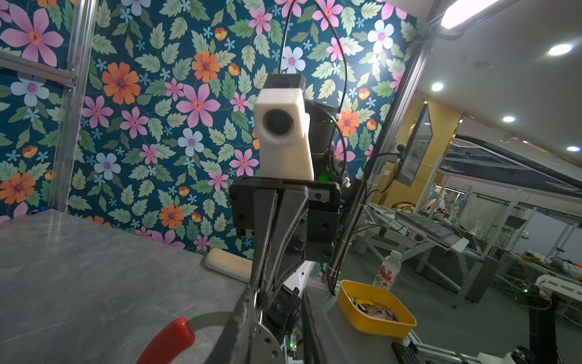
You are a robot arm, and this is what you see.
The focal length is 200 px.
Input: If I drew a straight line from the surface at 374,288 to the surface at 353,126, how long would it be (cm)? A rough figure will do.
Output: 57
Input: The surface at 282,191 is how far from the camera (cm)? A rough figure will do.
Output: 18
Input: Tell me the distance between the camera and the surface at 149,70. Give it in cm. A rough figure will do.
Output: 65
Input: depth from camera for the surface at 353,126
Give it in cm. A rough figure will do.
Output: 71
